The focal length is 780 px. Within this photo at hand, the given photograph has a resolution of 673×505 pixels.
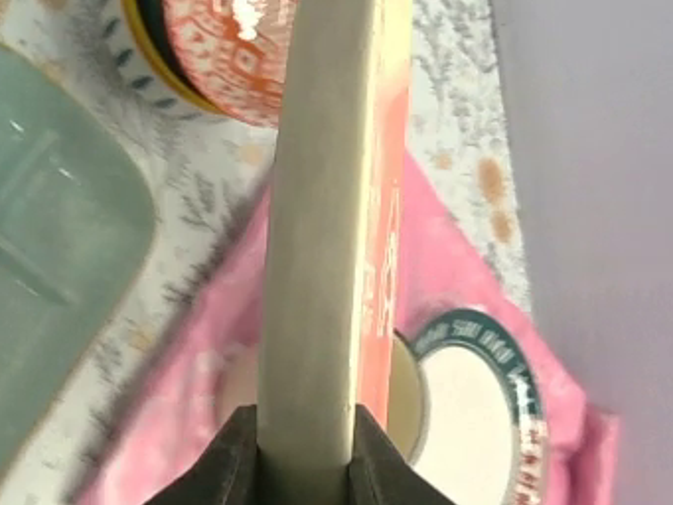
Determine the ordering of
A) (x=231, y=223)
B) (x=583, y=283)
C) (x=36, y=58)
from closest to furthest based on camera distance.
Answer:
(x=36, y=58), (x=231, y=223), (x=583, y=283)

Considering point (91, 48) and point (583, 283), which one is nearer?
point (91, 48)

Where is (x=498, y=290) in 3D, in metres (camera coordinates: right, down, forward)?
(0.130, 0.032, 0.629)

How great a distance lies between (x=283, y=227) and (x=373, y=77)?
25 millimetres

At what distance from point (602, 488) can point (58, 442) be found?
482mm

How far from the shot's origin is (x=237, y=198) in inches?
18.74

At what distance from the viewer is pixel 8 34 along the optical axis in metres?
0.389

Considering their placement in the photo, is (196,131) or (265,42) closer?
(265,42)

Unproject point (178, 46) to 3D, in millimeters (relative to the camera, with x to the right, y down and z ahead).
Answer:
(-72, -94, 360)

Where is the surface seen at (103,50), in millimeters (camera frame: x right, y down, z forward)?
(-127, -109, 427)

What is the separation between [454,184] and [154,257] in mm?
297

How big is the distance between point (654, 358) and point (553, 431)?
10.4 cm

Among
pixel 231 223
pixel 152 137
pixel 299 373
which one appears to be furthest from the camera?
pixel 231 223

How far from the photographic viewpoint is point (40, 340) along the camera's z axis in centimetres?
34.3

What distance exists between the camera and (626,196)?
0.673 metres

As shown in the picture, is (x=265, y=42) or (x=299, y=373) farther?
(x=265, y=42)

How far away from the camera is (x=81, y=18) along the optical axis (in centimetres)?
42.1

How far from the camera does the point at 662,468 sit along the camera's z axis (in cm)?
64.8

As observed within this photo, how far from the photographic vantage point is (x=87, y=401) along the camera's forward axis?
383mm

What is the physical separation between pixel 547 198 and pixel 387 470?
0.651 metres

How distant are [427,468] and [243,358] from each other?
18.4cm

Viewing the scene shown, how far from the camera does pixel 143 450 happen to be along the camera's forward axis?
37.8cm

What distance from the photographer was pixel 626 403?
2.199ft
